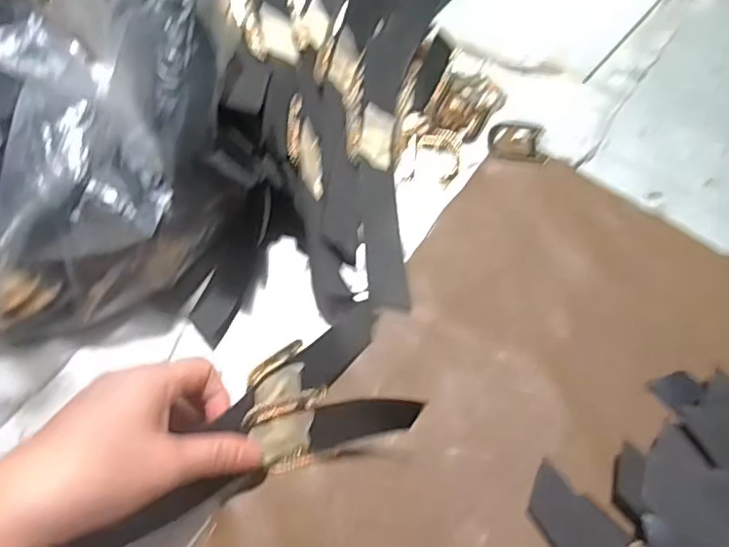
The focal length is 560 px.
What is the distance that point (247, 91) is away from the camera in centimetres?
39.4

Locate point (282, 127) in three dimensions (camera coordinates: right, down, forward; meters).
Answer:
(-0.057, -0.101, 0.402)

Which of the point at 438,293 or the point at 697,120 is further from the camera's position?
the point at 697,120

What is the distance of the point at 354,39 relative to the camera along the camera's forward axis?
455 mm

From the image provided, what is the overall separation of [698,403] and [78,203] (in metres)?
0.404

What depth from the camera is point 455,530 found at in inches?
12.65

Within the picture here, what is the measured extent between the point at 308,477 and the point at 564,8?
1.620 ft

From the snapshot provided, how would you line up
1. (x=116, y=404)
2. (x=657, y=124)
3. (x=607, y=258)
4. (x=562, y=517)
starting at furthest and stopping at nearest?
(x=657, y=124), (x=607, y=258), (x=562, y=517), (x=116, y=404)

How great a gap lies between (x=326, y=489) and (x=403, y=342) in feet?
0.358

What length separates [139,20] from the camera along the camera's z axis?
13.22 inches

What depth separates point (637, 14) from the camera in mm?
562

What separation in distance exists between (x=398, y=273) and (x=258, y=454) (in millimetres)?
162

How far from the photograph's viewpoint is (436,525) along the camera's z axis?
12.74 inches

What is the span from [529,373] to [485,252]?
0.100 m

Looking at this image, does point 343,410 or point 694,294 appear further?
point 694,294

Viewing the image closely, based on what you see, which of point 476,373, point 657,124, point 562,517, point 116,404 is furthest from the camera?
point 657,124

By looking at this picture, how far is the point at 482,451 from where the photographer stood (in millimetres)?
346

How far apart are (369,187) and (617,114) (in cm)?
23.8

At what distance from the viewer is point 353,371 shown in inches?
14.54

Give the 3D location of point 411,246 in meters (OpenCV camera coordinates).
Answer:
(0.036, -0.020, 0.423)

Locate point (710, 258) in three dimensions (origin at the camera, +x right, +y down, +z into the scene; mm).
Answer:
(269, -11, 426)

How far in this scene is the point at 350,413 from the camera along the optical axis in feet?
1.127

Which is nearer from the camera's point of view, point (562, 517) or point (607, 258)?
point (562, 517)
